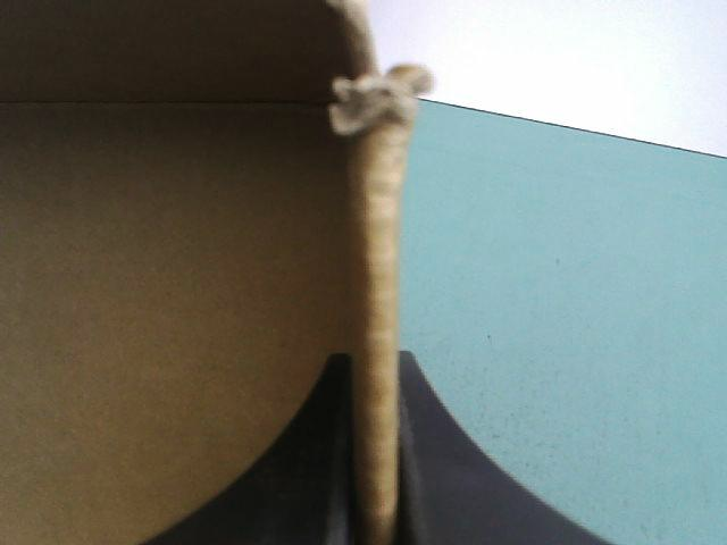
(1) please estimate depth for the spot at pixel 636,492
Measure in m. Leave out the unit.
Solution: 0.379
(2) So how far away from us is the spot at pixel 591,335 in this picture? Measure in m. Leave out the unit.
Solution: 0.429
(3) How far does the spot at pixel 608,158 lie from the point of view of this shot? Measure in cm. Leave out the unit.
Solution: 51.2
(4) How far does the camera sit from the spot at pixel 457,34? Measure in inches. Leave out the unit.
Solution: 22.5
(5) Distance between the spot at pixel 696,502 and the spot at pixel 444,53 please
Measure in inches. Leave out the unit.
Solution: 17.0
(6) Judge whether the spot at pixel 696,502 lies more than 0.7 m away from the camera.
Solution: no
